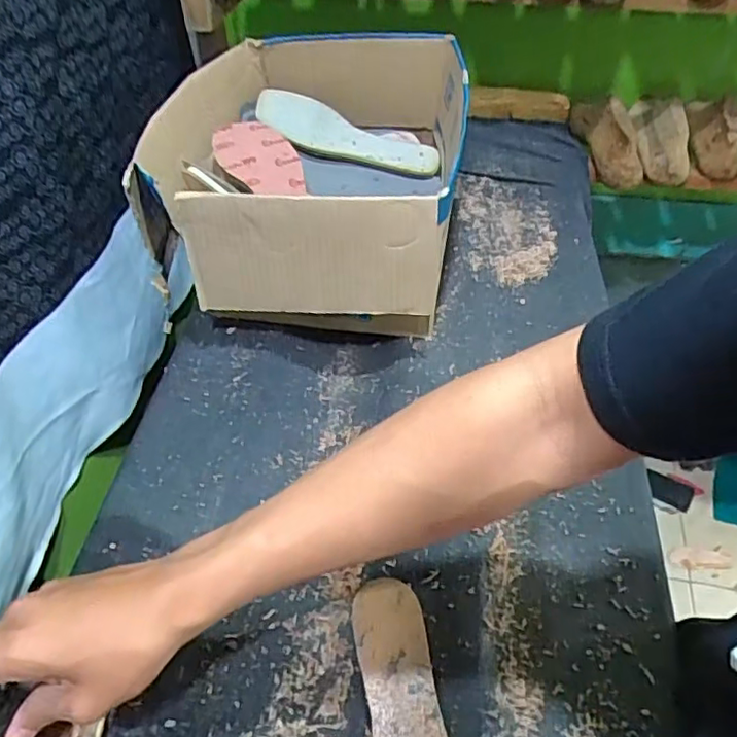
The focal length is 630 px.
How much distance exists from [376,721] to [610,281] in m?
0.99

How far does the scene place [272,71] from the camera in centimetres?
78.5

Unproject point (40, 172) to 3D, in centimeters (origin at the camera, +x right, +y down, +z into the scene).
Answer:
(-35.2, -21.1, 67.4)

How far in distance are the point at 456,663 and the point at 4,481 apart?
53.6 centimetres

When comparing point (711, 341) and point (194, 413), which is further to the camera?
point (194, 413)

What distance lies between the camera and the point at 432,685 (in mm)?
434

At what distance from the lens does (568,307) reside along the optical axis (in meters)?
0.70

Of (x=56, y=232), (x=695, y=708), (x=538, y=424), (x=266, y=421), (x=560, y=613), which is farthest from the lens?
(x=56, y=232)

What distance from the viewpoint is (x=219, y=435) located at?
1.908 feet

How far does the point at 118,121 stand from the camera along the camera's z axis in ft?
2.65

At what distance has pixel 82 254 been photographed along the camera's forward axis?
30.19 inches

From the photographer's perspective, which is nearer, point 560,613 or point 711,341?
point 711,341

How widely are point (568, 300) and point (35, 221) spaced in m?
0.59

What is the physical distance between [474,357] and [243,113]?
430 mm

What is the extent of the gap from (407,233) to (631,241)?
0.82 metres

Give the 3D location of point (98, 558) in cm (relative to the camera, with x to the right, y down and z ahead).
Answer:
(-21.6, 15.2, 50.1)

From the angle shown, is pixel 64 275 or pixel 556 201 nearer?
pixel 64 275

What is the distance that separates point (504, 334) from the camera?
679 mm

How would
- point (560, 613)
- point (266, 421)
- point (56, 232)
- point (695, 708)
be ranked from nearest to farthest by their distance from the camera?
1. point (695, 708)
2. point (560, 613)
3. point (266, 421)
4. point (56, 232)

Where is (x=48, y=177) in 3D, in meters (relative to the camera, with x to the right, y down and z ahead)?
(-0.350, -0.209, 0.687)

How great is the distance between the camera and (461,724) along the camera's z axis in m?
0.43

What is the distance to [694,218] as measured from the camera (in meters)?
1.25

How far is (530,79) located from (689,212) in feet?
1.43
